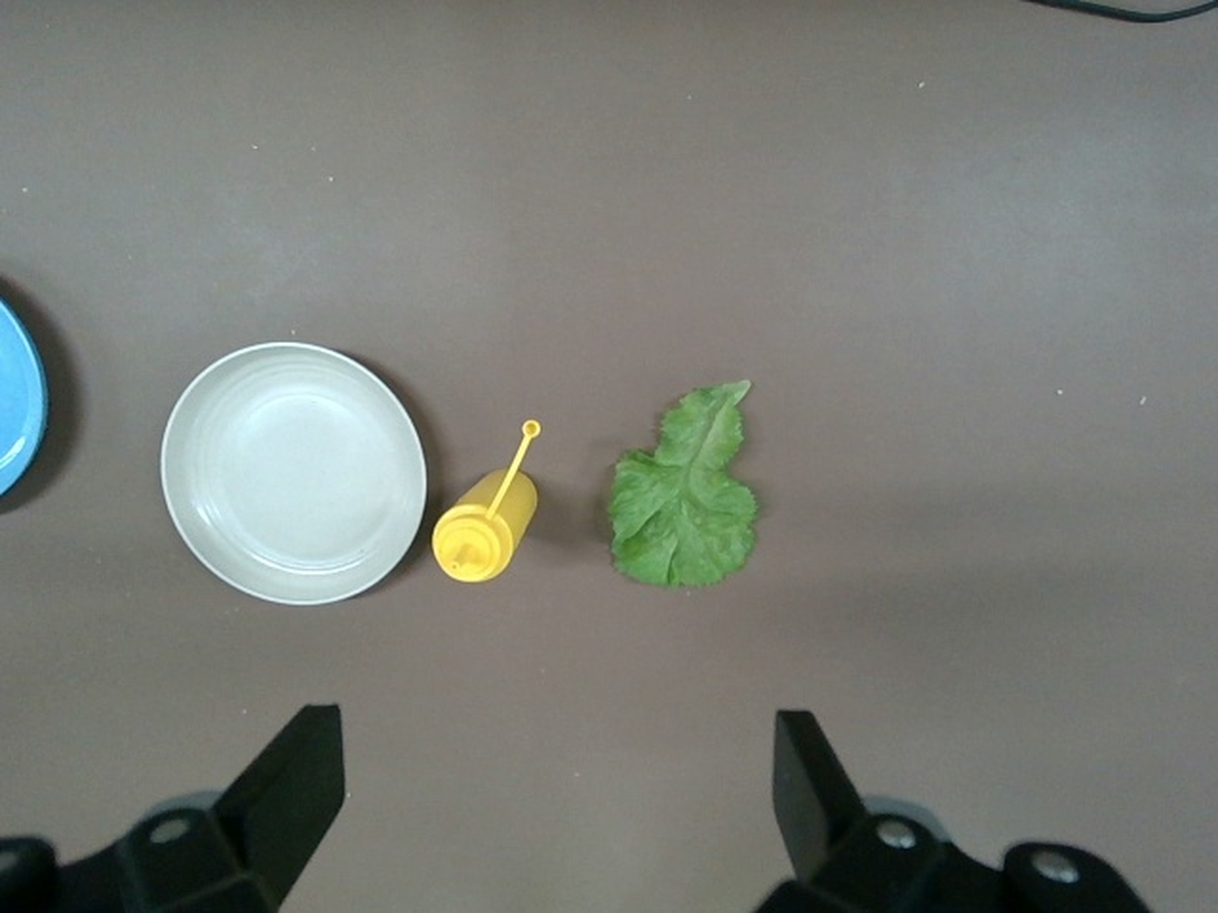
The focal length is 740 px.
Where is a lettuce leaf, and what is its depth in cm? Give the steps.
Pixel: (682, 518)
Edges: (678, 403), (686, 585)
Span in pixels = √((686 − 678)² + (585 − 403)²) = 182 px
Real span ≈ 14.2 cm
Distance from the camera = focal length × real span ÷ span in pixels = 740 × 14.2 ÷ 182 = 57.7 cm
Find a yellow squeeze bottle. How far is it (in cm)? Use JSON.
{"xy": [476, 537], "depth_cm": 41.8}
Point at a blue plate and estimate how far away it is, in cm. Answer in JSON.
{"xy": [23, 381], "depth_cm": 54.4}
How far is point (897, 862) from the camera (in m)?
0.10
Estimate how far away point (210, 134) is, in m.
0.53
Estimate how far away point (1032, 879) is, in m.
0.09
